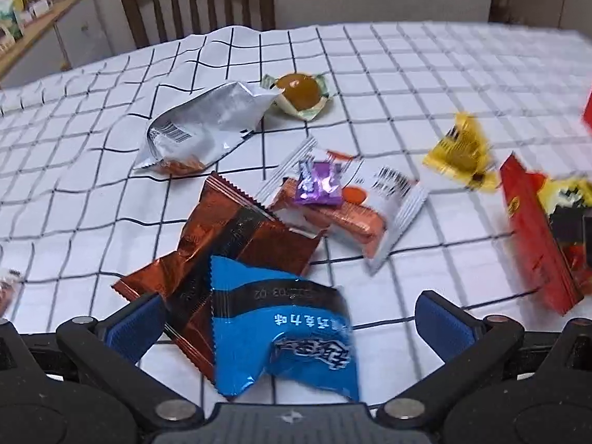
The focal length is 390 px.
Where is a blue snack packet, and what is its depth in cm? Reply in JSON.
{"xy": [279, 323], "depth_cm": 15.7}
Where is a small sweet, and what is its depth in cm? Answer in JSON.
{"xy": [461, 154], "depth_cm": 27.1}
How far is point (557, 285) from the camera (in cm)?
16.5
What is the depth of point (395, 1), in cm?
108.9
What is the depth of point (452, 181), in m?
0.280
